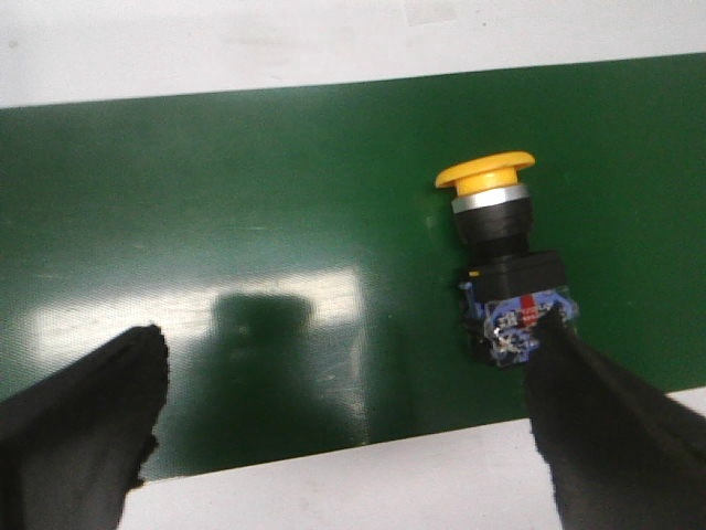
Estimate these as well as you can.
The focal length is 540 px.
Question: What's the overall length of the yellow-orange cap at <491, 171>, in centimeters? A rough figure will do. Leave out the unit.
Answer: 4

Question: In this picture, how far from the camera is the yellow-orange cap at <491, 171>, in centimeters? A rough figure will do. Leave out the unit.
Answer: 21

